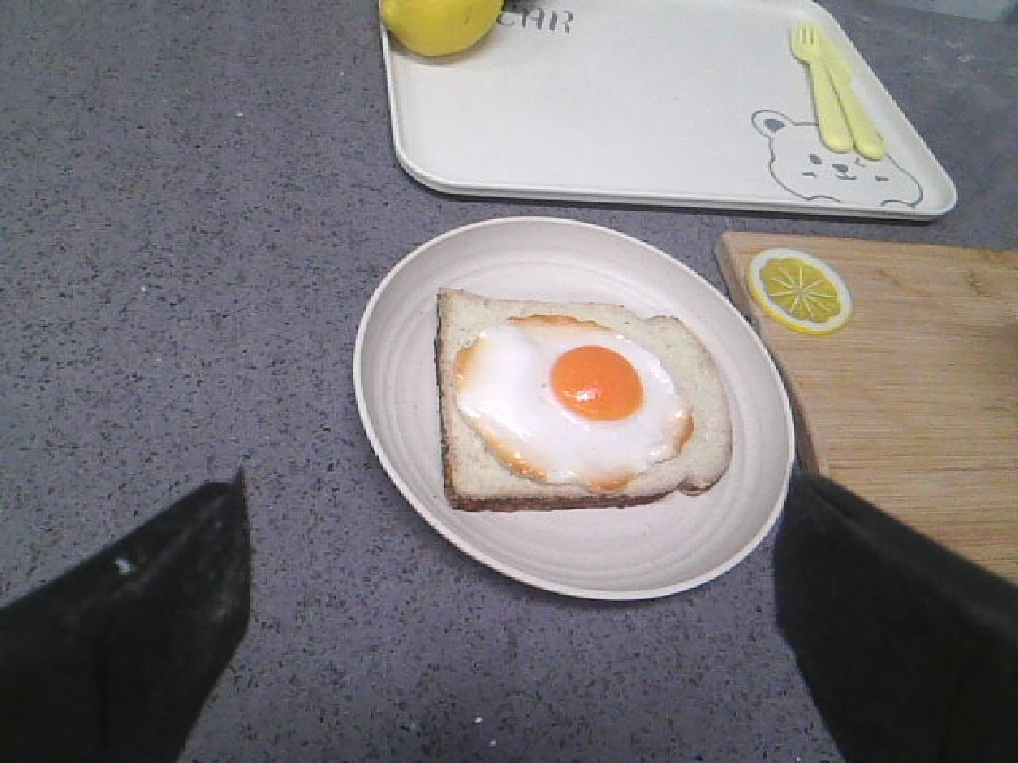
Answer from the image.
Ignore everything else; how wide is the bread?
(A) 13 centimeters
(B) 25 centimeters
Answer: (A) 13 centimeters
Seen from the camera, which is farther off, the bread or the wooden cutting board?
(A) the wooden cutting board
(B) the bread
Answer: (A) the wooden cutting board
